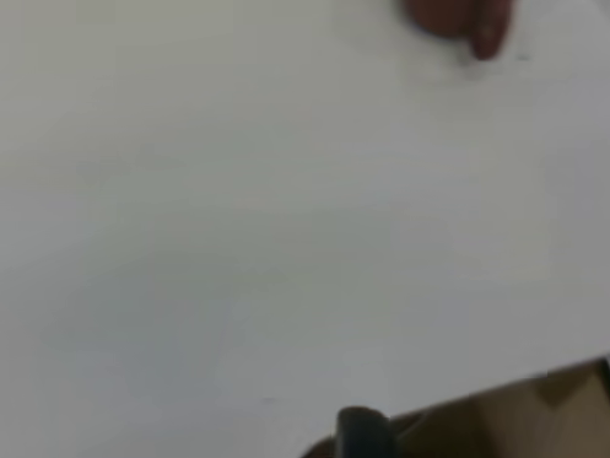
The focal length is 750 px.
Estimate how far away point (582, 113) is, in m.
0.541
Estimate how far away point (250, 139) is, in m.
0.542
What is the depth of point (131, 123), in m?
0.548
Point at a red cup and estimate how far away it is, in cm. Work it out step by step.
Pixel: (460, 10)
Endpoints: (414, 22), (509, 22)
Size in pixels = 509 − 414 = 95 px
True size ≈ 7.1 cm
Depth = focal length × true size / size in pixels = 750 × 7.1 / 95 = 56.1 cm
